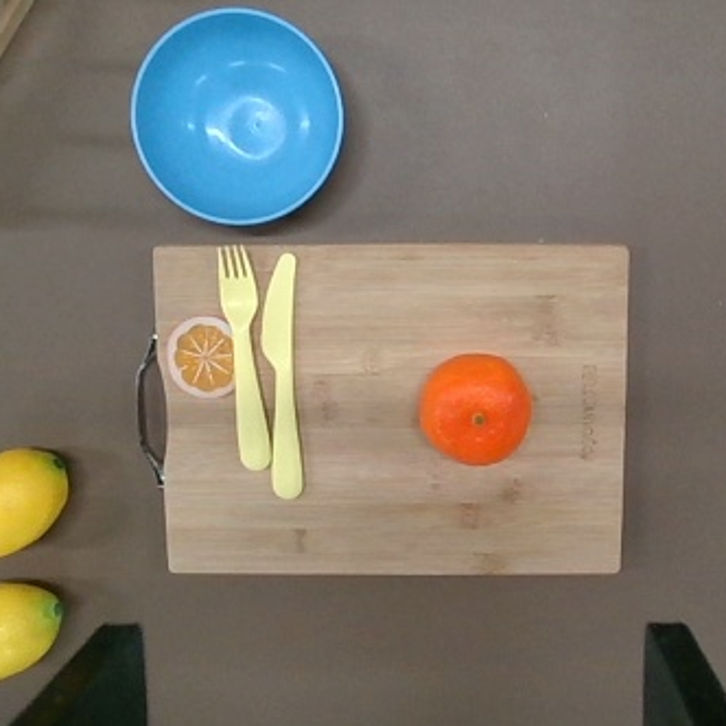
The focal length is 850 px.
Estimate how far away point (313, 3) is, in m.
0.576
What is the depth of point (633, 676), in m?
0.632
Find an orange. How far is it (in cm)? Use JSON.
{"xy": [475, 399], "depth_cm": 53.9}
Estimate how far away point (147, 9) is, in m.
0.576
